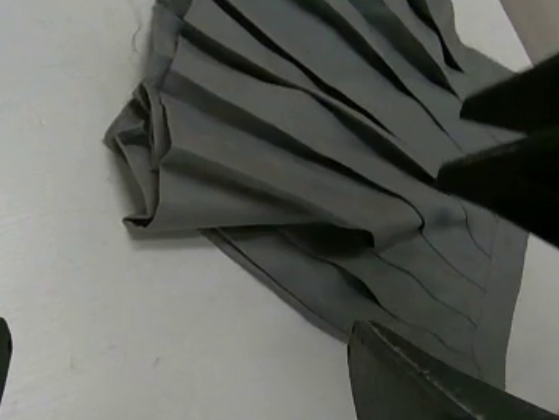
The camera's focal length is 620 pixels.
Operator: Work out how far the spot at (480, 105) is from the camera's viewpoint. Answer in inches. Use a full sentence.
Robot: Seen from the camera, the spot at (480, 105) lies at a depth of 14.6 in.
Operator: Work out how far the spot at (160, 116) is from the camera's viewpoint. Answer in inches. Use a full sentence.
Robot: Seen from the camera, the spot at (160, 116) lies at a depth of 15.4 in.
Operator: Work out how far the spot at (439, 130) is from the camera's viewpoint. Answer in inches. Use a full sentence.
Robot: Seen from the camera, the spot at (439, 130) lies at a depth of 23.3 in.
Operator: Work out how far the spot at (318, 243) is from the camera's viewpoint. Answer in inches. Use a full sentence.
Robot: Seen from the camera, the spot at (318, 243) lies at a depth of 18.1 in.
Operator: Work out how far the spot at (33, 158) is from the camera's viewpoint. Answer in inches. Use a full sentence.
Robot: Seen from the camera, the spot at (33, 158) lies at a depth of 14.3 in.
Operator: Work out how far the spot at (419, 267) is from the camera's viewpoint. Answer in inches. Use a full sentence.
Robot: Seen from the camera, the spot at (419, 267) lies at a depth of 20.8 in.
